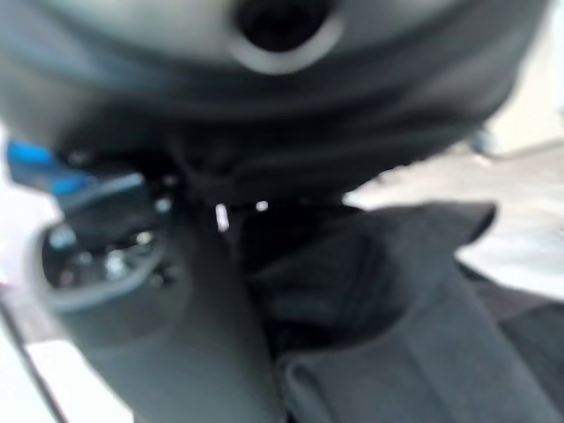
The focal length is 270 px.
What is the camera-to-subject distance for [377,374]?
96 mm

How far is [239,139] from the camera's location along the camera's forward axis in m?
0.063

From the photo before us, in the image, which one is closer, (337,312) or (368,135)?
(368,135)

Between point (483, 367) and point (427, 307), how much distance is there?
0.034 meters

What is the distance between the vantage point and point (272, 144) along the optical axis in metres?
0.069

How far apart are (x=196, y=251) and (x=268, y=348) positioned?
5.6 centimetres

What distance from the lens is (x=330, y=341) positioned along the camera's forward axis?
0.335ft

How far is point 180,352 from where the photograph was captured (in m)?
0.068

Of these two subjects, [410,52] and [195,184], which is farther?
[195,184]

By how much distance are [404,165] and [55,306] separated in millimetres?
100

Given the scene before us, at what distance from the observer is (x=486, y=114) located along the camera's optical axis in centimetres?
7.0

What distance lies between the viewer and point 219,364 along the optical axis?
3.09 inches

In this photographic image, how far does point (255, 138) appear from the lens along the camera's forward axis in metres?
0.064

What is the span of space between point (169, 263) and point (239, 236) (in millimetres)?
69

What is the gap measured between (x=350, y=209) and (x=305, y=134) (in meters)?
0.065

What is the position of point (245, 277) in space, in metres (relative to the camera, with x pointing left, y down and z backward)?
(0.015, 0.024, -0.113)

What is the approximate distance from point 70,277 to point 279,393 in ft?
0.254

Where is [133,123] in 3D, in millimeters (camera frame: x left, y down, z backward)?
(34, -22, -61)

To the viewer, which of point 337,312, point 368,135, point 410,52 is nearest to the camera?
point 410,52

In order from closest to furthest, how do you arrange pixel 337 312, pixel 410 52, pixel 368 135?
pixel 410 52
pixel 368 135
pixel 337 312

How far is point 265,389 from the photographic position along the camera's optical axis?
9.2 cm

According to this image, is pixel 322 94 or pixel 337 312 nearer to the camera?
pixel 322 94

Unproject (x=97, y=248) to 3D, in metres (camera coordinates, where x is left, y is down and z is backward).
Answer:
(0.044, 0.007, -0.064)
